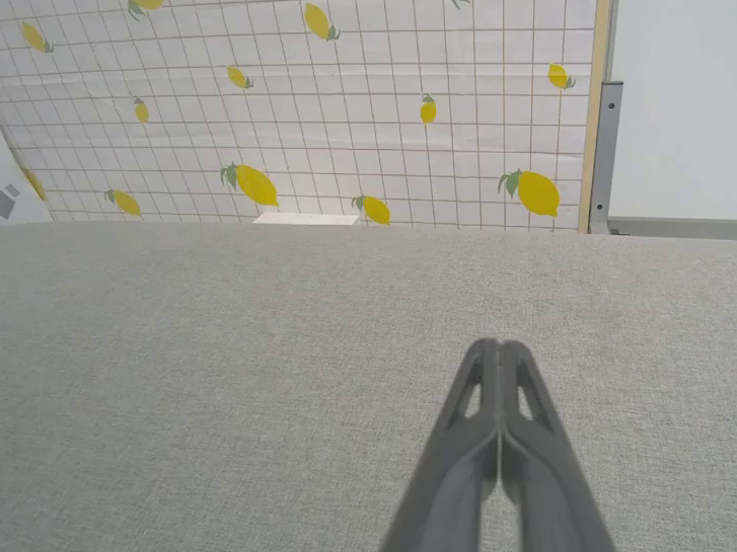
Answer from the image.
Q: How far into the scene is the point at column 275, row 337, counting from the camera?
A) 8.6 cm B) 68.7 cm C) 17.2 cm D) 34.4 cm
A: D
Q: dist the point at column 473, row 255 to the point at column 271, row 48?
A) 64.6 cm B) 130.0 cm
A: A
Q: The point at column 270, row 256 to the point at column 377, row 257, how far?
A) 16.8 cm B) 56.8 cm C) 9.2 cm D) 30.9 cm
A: C
